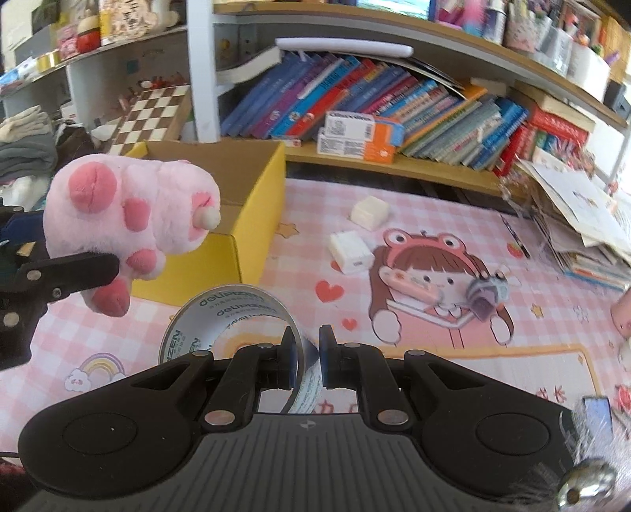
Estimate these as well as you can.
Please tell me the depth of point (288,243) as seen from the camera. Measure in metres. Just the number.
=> 0.410
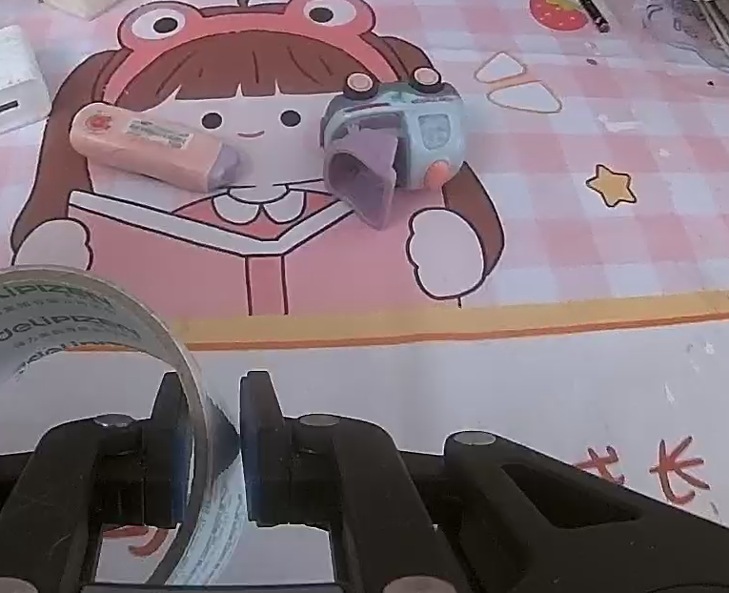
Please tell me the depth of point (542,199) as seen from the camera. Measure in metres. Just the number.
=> 0.314
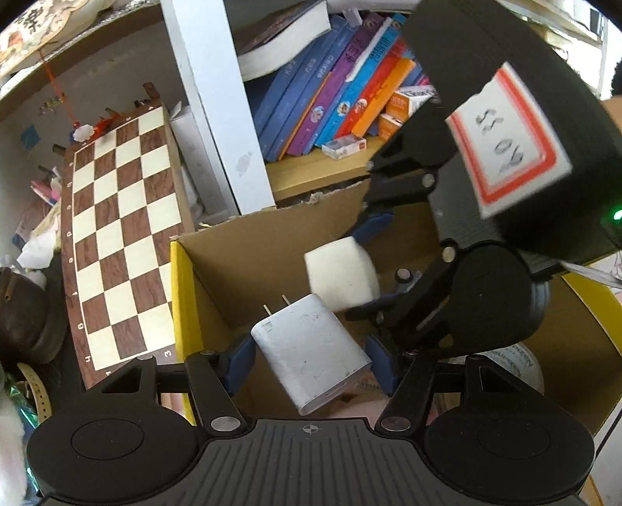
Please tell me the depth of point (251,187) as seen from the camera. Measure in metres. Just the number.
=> 0.291
